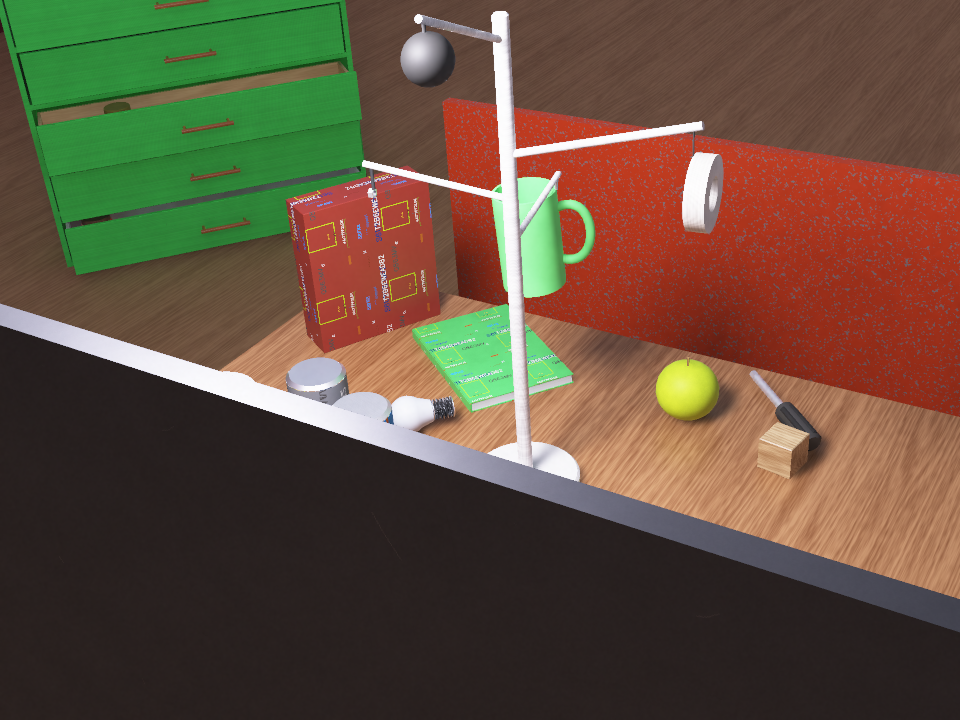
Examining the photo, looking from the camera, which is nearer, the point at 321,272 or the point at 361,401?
the point at 361,401

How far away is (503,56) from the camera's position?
1101mm

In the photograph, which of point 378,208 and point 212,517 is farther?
point 378,208

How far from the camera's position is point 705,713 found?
0.62 meters

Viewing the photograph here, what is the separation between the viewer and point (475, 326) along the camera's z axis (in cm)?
162.9

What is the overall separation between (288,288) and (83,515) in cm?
232.0

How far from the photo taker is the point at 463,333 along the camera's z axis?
1.61m

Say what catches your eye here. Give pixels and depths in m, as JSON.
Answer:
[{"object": "screwdriver", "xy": [788, 412], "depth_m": 1.399}, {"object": "ball", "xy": [428, 59], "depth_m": 0.944}]

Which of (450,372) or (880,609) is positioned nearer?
(880,609)

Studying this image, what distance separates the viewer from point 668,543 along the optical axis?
0.58 m

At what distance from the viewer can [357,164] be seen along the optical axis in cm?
338.2

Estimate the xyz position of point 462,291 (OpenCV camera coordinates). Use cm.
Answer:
(-3.0, -11.6, 210.1)

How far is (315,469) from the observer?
27.36 inches

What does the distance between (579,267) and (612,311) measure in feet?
0.28

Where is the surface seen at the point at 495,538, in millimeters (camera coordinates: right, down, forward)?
(8, 93, 642)

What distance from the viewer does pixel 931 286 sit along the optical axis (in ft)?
5.41

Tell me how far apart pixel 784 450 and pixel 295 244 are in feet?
2.18

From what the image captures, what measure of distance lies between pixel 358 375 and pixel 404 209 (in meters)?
0.22
